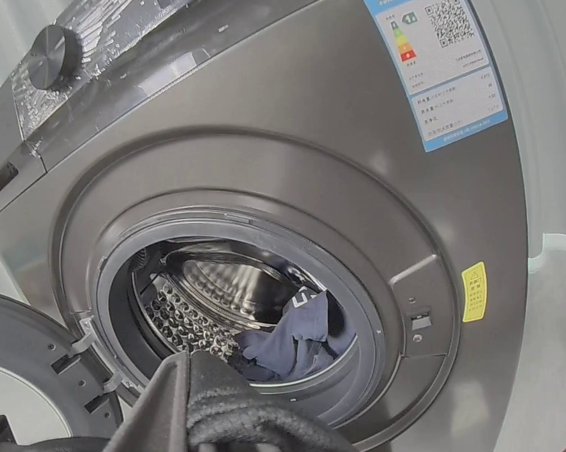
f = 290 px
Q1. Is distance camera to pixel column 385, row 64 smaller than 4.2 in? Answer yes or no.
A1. No

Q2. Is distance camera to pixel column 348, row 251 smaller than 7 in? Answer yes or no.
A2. No

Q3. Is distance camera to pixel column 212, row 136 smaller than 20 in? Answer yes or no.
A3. Yes

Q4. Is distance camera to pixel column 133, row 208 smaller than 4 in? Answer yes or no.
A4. No

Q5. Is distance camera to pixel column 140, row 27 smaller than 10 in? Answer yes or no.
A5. Yes

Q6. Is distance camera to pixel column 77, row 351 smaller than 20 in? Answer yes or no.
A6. Yes

